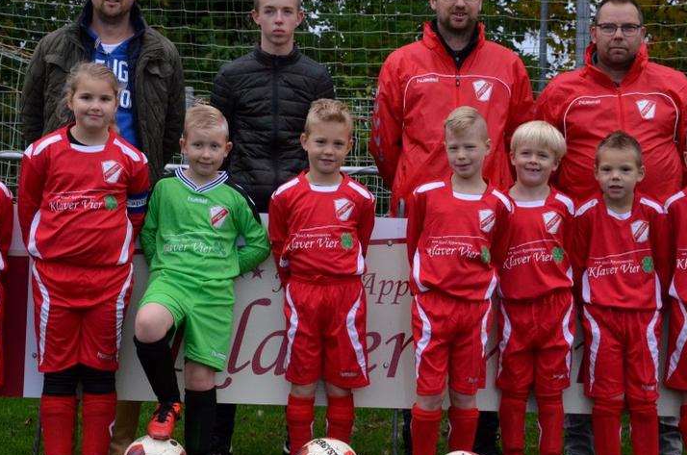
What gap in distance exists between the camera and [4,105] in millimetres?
7948

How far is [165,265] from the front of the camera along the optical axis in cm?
455

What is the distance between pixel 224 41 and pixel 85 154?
410cm

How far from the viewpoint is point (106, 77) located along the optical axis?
4467mm

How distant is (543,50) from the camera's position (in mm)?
7459

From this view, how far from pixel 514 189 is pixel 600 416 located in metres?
1.14

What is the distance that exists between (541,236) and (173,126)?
1963mm

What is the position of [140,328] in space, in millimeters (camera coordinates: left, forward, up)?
(886, 4327, -442)

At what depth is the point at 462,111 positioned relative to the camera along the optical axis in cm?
446

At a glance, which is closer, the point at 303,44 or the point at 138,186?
the point at 138,186

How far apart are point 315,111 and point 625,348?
5.97 ft

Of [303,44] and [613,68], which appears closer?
[613,68]

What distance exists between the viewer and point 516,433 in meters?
4.63

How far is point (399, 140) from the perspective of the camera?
198 inches

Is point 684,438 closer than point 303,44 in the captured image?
Yes

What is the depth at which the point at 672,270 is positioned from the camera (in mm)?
4674

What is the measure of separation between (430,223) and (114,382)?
166cm

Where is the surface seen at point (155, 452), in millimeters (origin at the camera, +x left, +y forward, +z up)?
(825, 4332, -987)

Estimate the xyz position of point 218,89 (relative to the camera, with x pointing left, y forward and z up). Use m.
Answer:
(0.64, 5.07, 0.70)

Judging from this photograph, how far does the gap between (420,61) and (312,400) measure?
1.74 meters

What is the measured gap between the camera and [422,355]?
440cm
